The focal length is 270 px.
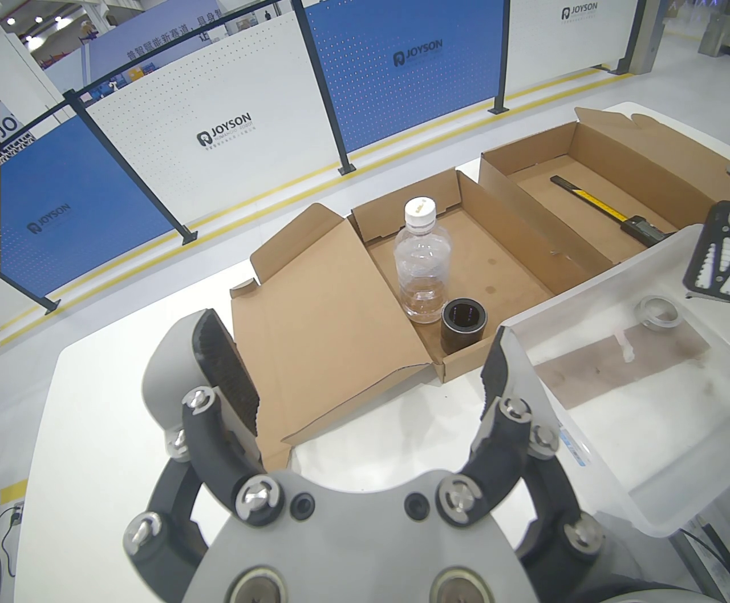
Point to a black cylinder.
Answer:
(463, 324)

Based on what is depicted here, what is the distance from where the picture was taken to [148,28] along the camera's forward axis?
137.9 centimetres

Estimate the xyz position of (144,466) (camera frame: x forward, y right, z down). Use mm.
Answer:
(377, -315, 223)

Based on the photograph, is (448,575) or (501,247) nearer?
(448,575)

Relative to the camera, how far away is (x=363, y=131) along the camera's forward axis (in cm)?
216.4

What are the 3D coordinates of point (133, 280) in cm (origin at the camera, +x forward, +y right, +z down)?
(215.0, -184.9, -27.2)

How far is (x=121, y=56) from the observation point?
4.644 ft

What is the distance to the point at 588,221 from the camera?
0.43 m

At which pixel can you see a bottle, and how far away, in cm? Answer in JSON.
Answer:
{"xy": [422, 273], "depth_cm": 31.3}

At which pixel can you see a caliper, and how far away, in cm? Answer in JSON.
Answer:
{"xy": [611, 209], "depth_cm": 42.8}

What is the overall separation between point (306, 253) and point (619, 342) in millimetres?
472

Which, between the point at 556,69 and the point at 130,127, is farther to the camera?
the point at 556,69

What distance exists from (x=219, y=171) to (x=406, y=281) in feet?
7.55

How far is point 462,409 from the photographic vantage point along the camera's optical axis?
0.33 meters

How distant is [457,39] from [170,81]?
1.98m

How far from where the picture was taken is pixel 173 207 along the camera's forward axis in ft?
7.00

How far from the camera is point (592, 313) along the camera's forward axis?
338 mm

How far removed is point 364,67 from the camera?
184.1cm

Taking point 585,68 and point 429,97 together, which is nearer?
point 429,97

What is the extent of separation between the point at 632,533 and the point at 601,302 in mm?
250
